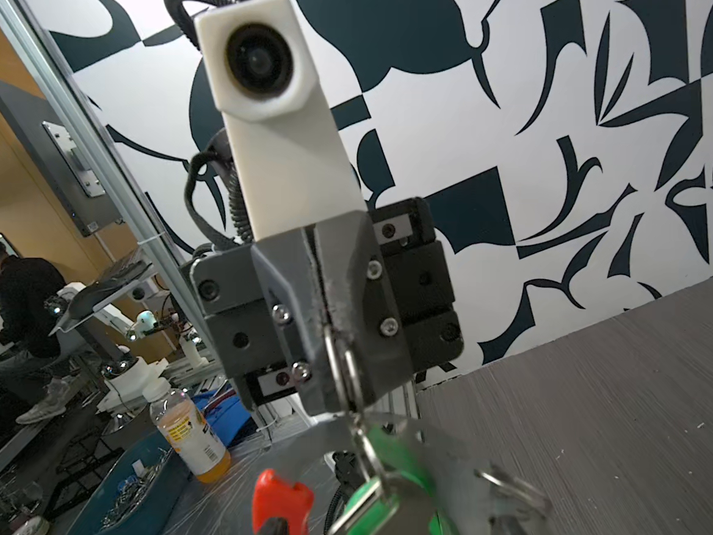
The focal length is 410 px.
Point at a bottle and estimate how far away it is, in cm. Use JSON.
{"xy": [175, 414], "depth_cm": 69.4}
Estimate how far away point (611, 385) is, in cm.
58.7
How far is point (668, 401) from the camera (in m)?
0.533
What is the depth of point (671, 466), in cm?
46.2
